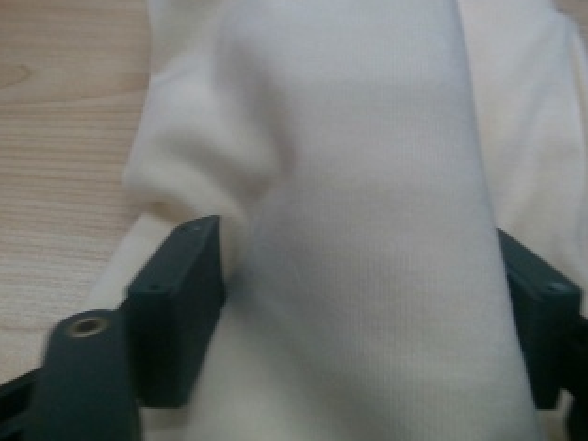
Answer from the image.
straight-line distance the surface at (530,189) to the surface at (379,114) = 6.3 cm.
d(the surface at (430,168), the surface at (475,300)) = 2.3 cm.
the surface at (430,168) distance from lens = 7.1 cm.
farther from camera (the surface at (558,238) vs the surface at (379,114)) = The surface at (558,238).
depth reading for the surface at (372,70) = 8.1 cm.
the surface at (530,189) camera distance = 11.3 cm.
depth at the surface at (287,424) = 7.5 cm.
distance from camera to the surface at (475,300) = 6.4 cm.
